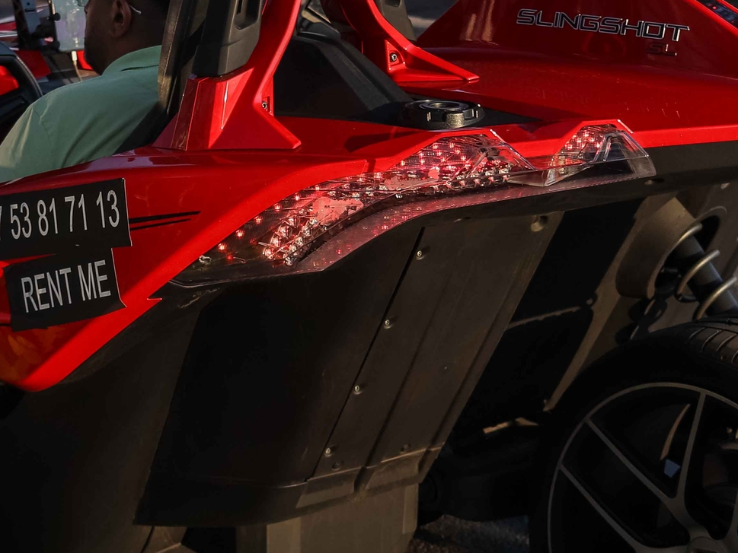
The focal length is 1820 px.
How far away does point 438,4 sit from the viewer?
35.5ft

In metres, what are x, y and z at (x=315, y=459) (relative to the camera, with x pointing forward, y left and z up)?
(2.91, 0.09, -0.29)

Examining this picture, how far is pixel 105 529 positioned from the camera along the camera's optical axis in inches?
121

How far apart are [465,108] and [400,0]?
493mm

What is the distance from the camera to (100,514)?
3046 mm

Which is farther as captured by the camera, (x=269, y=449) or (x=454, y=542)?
(x=454, y=542)

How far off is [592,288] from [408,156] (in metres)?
0.72

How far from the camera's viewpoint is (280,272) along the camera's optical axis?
2481 millimetres

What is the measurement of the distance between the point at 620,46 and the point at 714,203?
0.31 m

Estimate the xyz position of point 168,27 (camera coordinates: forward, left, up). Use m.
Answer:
(2.71, 0.30, 0.38)

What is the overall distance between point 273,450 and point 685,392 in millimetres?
660

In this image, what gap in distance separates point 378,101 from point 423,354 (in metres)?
0.42

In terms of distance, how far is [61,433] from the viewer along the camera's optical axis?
2982 mm

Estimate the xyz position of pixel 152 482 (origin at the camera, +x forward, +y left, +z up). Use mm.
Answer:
(3005, 359, -343)

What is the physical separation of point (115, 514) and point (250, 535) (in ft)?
0.76

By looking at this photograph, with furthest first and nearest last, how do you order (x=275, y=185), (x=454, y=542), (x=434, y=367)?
(x=454, y=542) > (x=434, y=367) > (x=275, y=185)

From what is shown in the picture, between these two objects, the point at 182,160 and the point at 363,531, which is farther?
the point at 363,531

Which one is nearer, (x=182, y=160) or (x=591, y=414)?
(x=182, y=160)

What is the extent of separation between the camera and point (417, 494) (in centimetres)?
331

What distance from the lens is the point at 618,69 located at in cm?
304

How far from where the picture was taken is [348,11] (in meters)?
2.95

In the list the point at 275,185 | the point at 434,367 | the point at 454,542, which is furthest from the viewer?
the point at 454,542

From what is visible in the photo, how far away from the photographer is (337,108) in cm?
271
